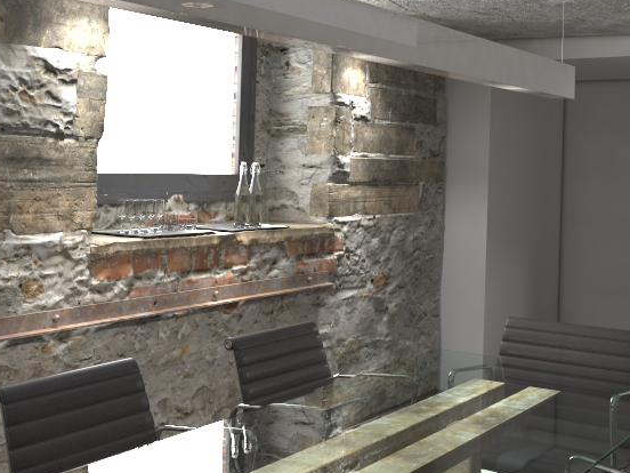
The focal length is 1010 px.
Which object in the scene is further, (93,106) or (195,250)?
(195,250)

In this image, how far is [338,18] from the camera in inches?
82.9

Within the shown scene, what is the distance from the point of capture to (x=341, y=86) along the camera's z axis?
16.7 ft

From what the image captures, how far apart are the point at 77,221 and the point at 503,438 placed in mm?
1769

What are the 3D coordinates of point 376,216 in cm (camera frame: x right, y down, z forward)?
(33, -11, 548)

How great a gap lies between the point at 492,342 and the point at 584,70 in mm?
1818

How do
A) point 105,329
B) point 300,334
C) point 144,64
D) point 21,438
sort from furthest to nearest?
1. point 144,64
2. point 105,329
3. point 300,334
4. point 21,438

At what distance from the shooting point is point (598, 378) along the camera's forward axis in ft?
10.9

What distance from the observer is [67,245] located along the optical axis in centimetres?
357

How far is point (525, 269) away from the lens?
6.68 metres

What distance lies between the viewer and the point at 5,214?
3.33 meters

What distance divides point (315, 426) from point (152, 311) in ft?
4.81

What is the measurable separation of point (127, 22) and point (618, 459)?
2.61 meters

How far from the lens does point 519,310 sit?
21.8 ft

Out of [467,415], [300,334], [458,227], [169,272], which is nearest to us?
[467,415]

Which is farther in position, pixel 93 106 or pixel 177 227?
pixel 177 227

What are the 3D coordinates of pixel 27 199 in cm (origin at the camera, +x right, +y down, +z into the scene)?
(-97, -13, 341)

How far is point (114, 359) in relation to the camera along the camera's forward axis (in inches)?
150

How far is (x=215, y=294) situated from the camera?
167 inches

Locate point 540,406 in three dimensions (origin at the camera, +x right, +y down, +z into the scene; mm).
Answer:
(642, 481, 2929)

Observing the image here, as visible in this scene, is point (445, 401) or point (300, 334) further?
point (300, 334)

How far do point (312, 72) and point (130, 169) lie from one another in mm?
1170

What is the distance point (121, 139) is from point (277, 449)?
2251 millimetres
